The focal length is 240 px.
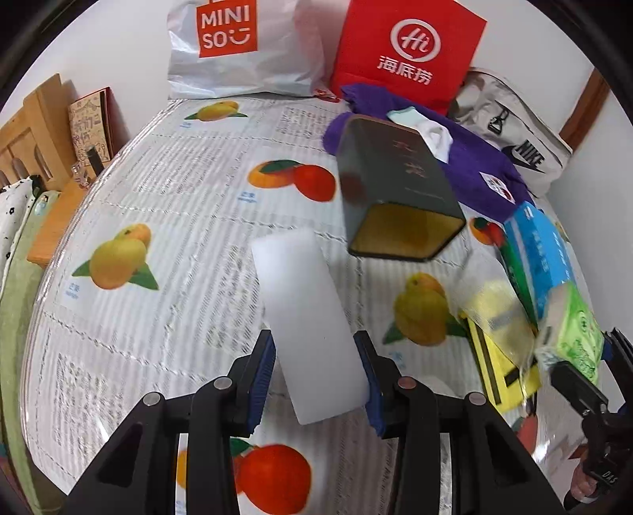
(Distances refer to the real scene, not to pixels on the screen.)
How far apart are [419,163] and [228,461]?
206mm

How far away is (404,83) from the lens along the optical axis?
0.300 metres

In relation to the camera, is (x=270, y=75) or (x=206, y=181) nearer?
(x=206, y=181)

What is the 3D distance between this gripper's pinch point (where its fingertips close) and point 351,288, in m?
0.056

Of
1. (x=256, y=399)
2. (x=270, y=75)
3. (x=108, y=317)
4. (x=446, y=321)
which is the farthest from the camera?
(x=270, y=75)

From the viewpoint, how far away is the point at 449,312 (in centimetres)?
17.8

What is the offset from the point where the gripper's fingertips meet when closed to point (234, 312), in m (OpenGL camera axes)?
(-0.050, 0.011, -0.019)

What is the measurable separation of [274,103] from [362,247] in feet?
0.905

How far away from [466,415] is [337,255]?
0.143m

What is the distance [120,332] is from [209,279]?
78mm

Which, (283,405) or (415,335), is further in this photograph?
(415,335)

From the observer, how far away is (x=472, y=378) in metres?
0.152

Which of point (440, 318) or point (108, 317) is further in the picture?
point (440, 318)

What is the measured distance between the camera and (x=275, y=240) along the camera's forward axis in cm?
10.3

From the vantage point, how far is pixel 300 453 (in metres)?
0.115

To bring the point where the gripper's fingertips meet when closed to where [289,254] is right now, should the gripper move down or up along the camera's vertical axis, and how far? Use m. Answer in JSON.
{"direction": "up", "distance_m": 0.044}

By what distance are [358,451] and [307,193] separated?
20.5cm

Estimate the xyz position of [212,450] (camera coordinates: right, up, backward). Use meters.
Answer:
(-0.026, -0.046, -0.047)

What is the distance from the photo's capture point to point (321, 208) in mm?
204

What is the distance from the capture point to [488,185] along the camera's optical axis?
292 millimetres

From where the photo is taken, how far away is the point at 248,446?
0.112m

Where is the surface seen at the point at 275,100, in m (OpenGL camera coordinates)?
(-0.056, 0.265, -0.297)

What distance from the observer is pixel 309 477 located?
0.108 m

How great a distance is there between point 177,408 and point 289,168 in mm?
218

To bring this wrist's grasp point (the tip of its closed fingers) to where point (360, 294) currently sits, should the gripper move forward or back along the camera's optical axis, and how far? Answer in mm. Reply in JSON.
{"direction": "forward", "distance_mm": 41}

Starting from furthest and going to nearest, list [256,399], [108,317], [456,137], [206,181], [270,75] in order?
[456,137]
[270,75]
[206,181]
[108,317]
[256,399]

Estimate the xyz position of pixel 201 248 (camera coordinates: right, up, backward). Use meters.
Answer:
(-0.082, 0.020, -0.167)
